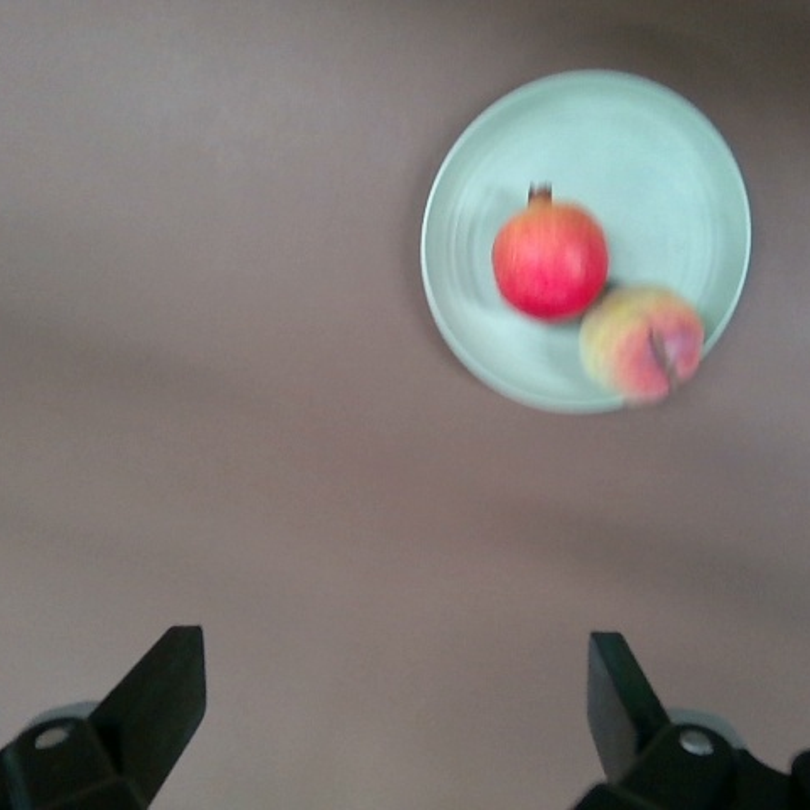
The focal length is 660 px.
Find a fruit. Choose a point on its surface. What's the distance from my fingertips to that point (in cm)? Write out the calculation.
Where the fingertips would meet: at (401, 645), depth ≈ 16.4 cm
Fruit: at (550, 253), depth ≈ 40.4 cm
Ahead = object depth − fingertip depth = 40.4 − 16.4 = 24.0 cm
Right of the fingertips ≈ 7.7 cm
Down from the fingertips ≈ -15.5 cm
Total distance = √(ahead² + right² + down²) = √(24.0² + 7.7² + (-15.5)²) = 29.6 cm
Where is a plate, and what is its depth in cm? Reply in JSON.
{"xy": [621, 147], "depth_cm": 45.0}
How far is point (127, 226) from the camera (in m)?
0.493
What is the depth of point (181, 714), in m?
0.137
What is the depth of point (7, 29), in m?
0.467
